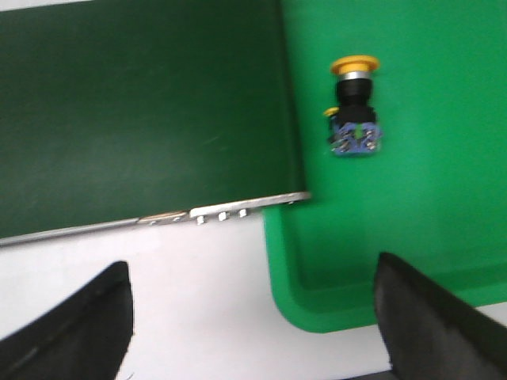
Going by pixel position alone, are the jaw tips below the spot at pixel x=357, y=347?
No.
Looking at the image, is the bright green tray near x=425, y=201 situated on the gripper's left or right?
I'm going with right.
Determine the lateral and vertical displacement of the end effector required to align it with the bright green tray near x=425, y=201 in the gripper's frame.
It's 14.3cm to the right and 6.2cm down.
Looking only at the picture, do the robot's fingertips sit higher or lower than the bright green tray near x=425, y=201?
The robot's fingertips are lower in the picture.
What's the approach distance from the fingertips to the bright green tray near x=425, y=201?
20.9cm from the fingertips.
